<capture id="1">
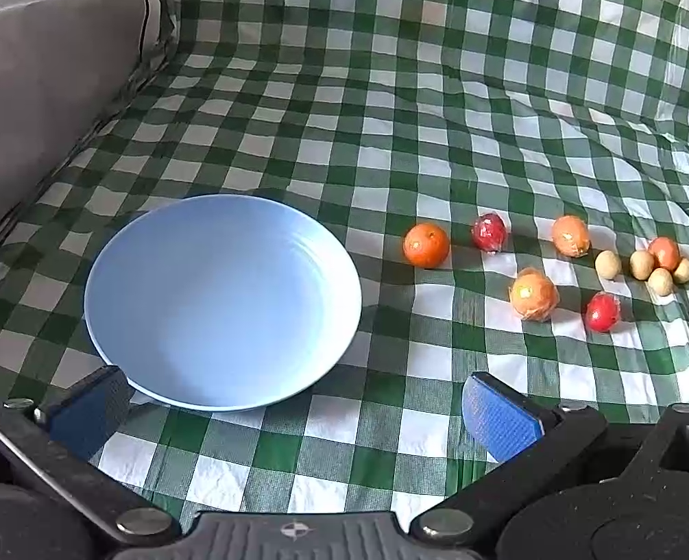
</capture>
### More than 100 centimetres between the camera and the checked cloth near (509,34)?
no

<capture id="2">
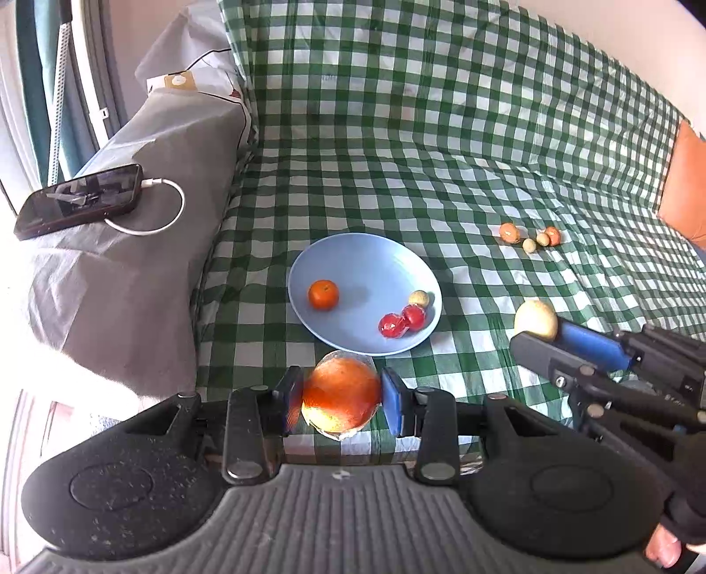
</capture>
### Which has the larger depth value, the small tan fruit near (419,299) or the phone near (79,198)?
the small tan fruit

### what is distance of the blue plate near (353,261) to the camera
46.0 centimetres

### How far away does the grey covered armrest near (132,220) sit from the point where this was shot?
26.9 centimetres

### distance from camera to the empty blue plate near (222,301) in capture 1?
37.1 centimetres

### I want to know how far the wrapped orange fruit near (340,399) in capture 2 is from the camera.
12.6 centimetres

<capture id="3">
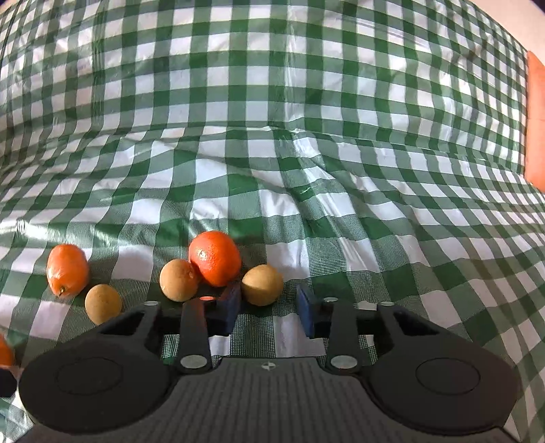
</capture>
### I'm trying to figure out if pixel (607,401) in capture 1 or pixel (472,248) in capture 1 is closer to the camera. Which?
pixel (607,401) in capture 1

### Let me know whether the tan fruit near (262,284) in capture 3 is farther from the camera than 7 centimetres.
yes

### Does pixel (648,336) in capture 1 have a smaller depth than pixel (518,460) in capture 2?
no

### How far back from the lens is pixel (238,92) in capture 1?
57.0 centimetres

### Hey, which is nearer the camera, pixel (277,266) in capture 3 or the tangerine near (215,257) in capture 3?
the tangerine near (215,257) in capture 3

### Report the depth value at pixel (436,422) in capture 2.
8.1 centimetres

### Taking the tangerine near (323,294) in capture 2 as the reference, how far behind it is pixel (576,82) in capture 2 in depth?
17.3 centimetres

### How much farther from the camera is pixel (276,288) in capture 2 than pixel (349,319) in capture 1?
6.7 centimetres

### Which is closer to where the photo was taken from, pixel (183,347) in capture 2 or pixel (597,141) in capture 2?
pixel (183,347) in capture 2

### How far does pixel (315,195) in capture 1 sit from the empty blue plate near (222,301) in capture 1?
15.0 centimetres

